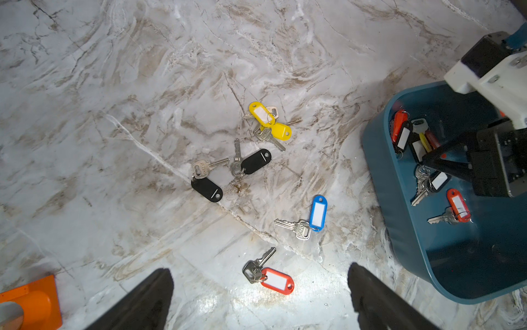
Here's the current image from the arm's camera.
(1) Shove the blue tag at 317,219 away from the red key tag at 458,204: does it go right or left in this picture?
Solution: left
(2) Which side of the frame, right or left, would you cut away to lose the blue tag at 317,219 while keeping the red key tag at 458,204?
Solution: left
